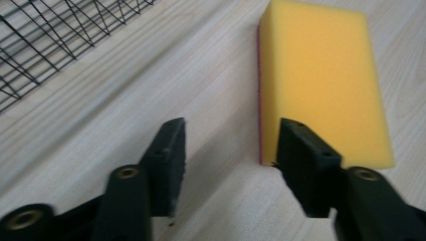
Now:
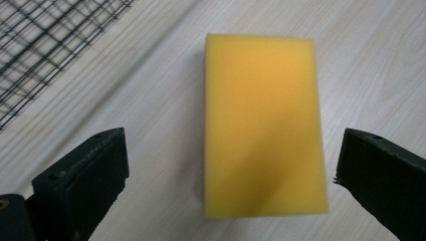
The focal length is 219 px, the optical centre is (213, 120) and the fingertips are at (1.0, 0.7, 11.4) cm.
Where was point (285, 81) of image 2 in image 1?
[345, 45]
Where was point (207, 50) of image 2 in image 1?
[271, 13]
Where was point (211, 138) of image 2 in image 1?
[280, 93]
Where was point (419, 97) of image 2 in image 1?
out of view
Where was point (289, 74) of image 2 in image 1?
[348, 39]
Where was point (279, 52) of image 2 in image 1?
[337, 20]
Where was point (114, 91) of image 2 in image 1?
[171, 49]
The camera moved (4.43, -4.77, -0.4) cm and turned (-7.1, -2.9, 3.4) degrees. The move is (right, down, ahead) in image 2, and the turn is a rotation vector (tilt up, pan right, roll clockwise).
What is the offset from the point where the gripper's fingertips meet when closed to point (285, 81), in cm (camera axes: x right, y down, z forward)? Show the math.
Match in image 1: (345, 45)
Lens distortion: small
With the camera's turn undone = (345, 45) rotated by (7.1, 2.9, -3.4) degrees = (363, 1)
Disparity in y = 1 - 81 = -80 px
Pixels from centre = 1 - 120 = -119 px
Depth = (focal length * move down - pixels from centre * move ahead) / disparity = (219 * (-4.77) - (-119) * (-0.4)) / (-80) = (-1044.63 - 47.6) / (-80) = -1092.23 / (-80) = 13.7 cm
Right of the camera = (x - centre x) * depth / focal length = (285 - 213) * 13.7 / 219 = 4.5 cm
Down from the camera = (y - centre y) * depth / focal length = (81 - 120) * 13.7 / 219 = -2.4 cm
Offset = (right, down, depth) - fingertips = (4.5, -2.4, 13.7) - (1.0, 0.7, 11.4) = (3.5, -3.1, 2.3) cm
Would the fingertips close on that exact spot? no
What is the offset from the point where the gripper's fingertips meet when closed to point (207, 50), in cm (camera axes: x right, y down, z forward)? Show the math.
Match in image 1: (271, 13)
Lens distortion: small
With the camera's turn undone = (271, 13) rotated by (7.1, 2.9, -3.4) degrees = (280, -29)
Disparity in y = -29 - 50 = -79 px
Pixels from centre = -29 - 120 = -149 px
Depth = (focal length * move down - pixels from centre * move ahead) / disparity = (219 * (-4.77) - (-149) * (-0.4)) / (-79) = (-1044.63 - 59.6) / (-79) = -1104.23 / (-79) = 14.0 cm
Right of the camera = (x - centre x) * depth / focal length = (207 - 213) * 14.0 / 219 = -0.4 cm
Down from the camera = (y - centre y) * depth / focal length = (50 - 120) * 14.0 / 219 = -4.5 cm
Offset = (right, down, depth) - fingertips = (-0.4, -4.5, 14.0) - (1.0, 0.7, 11.4) = (-1.4, -5.2, 2.6) cm
Would the fingertips close on that exact spot? no
